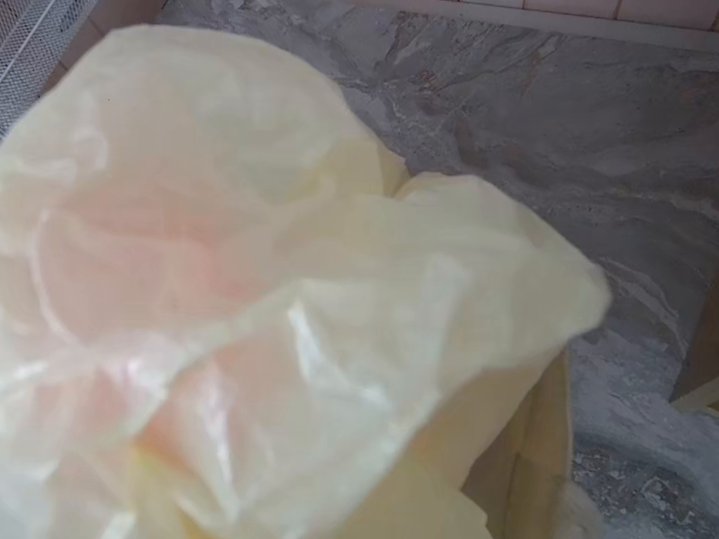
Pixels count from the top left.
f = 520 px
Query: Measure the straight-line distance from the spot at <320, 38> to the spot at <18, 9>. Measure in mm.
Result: roughly 347 mm
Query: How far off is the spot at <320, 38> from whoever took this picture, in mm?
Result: Maybe 595 mm.
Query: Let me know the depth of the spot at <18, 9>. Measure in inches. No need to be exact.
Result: Approximately 19 in.
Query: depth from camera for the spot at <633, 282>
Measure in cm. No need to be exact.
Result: The depth is 45 cm.
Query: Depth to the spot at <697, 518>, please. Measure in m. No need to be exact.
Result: It's roughly 0.40 m from the lens.
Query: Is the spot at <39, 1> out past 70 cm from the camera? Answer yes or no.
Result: No.
